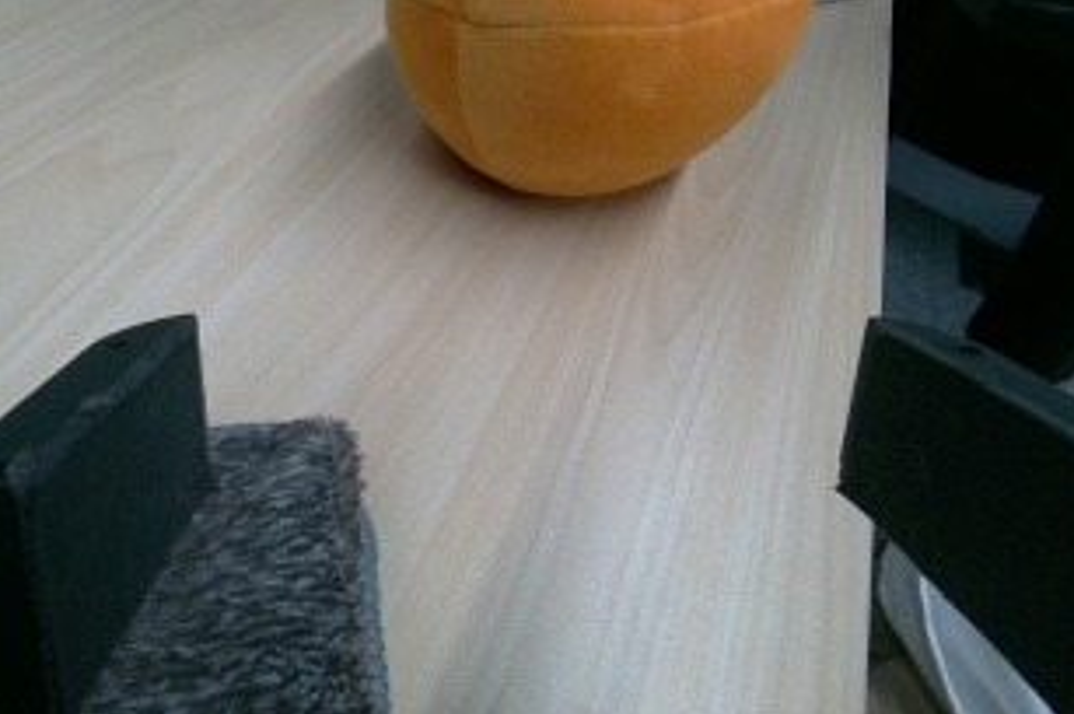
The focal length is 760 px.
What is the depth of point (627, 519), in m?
0.191
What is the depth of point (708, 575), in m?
0.185
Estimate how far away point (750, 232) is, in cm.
27.6
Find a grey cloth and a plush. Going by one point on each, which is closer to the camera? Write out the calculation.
Grey cloth: at (246, 582), depth ≈ 13.6 cm
Plush: at (592, 29), depth ≈ 19.6 cm
Comparison: 13.6 < 19.6
Answer: grey cloth
